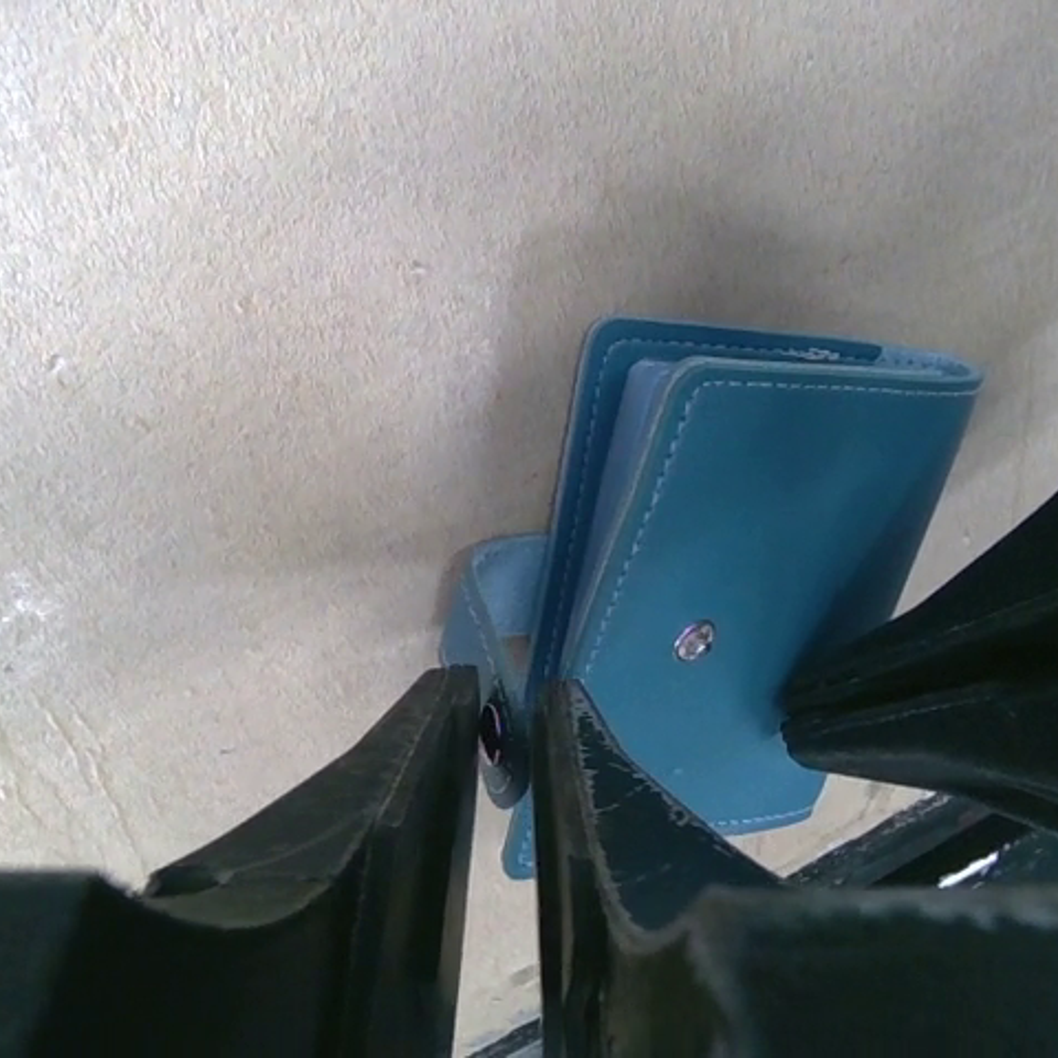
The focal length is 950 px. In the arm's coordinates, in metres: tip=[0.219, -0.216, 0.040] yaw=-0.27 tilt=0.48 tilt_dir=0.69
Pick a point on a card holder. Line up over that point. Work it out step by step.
Card holder: pixel (763, 441)
Spot straight below the gripper: (477, 628)
Offset right in the image ~ 0.040 m
Offset up in the image ~ 0.037 m
Image right, in the arm's axes = (cos(yaw), sin(yaw)) = (cos(-0.27), sin(-0.27)) = (0.964, -0.267)
Image up, in the arm's axes = (-sin(yaw), cos(yaw)) = (0.267, 0.964)
Move = offset right * image right + offset up * image up = 0.040 * (0.964, -0.267) + 0.037 * (0.267, 0.964) = (0.048, 0.025) m
Target = tip + move = (0.219, -0.216) + (0.048, 0.025) = (0.267, -0.191) m
Length of the move = sqrt(0.048**2 + 0.025**2) = 0.054 m
Lined up to begin with (within 0.02 m)? 0.054 >= 0.02, so no
